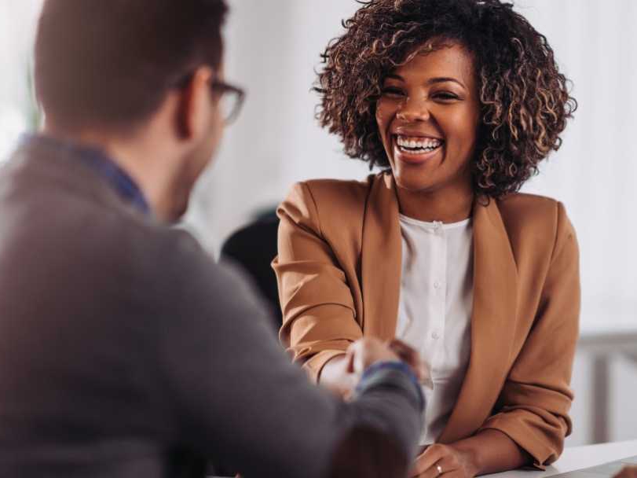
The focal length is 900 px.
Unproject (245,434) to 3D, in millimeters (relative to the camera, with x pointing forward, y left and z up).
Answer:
(762, 62, -165)

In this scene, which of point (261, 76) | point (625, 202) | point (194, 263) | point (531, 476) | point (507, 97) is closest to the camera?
point (194, 263)

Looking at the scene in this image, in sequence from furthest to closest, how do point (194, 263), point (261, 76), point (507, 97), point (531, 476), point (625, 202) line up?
point (261, 76), point (625, 202), point (507, 97), point (531, 476), point (194, 263)

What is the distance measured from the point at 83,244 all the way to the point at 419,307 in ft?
3.22

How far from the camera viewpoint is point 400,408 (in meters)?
0.87

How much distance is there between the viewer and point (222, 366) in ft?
2.46

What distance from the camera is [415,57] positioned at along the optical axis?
5.23 ft

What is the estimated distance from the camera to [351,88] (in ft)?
5.54

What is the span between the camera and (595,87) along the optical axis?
11.8ft

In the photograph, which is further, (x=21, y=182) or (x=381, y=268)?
(x=381, y=268)

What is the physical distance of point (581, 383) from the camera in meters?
3.74

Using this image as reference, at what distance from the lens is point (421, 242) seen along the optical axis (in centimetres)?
168

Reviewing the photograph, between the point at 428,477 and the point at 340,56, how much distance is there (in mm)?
824

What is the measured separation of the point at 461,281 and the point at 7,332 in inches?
42.1

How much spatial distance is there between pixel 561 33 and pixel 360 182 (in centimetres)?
225

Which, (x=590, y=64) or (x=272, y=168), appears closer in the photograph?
(x=590, y=64)

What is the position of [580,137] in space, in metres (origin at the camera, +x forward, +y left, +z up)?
(3.65, -1.06, 0.41)

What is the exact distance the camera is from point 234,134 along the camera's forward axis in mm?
4964

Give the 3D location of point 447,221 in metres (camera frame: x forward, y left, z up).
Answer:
(1.70, -0.24, 0.03)

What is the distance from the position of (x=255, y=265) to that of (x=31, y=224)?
1.18m

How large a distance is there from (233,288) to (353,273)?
821mm

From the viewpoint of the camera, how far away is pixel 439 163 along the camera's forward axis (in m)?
1.62

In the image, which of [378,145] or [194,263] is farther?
[378,145]
